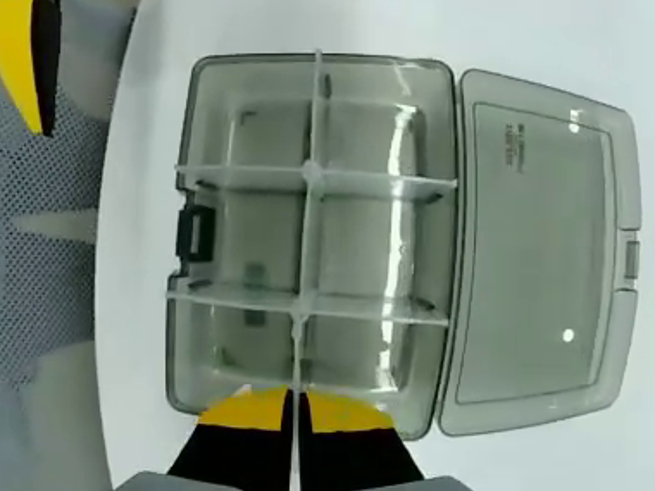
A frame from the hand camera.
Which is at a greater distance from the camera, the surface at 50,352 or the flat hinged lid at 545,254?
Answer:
the surface at 50,352
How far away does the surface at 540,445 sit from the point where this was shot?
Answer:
17.4 cm
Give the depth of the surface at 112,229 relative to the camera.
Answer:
19.0 cm
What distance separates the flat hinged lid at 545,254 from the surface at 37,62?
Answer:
21.2 cm
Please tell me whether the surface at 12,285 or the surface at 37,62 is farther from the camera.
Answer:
the surface at 12,285
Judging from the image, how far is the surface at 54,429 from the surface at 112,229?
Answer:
17.3 cm
